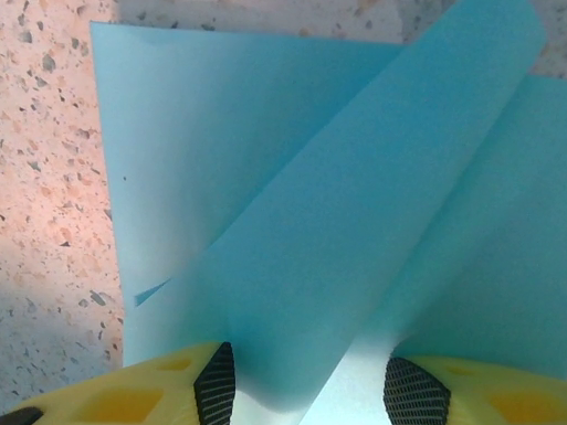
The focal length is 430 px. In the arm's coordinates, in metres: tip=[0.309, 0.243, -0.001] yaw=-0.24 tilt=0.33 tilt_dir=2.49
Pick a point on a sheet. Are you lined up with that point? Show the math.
Sheet: pixel (214, 134)
Spot straight below the gripper: (321, 363)
Offset right in the image ≈ -0.021 m
Offset up in the image ≈ 0.048 m
Image right, in the arm's axes = (cos(yaw), sin(yaw)) = (cos(-0.24), sin(-0.24)) = (0.971, -0.238)
Image up, in the arm's axes = (-sin(yaw), cos(yaw)) = (0.238, 0.971)
Move = offset right × image right + offset up × image up = -0.021 × (0.971, -0.238) + 0.048 × (0.238, 0.971) = (-0.009, 0.052) m
New position = tip + move = (0.309, 0.243) + (-0.009, 0.052) = (0.300, 0.295) m
Length of the move = √((-0.009)² + 0.052²) = 0.053 m
Lined up (within 0.02 m)? 0.053 ≥ 0.02, so no
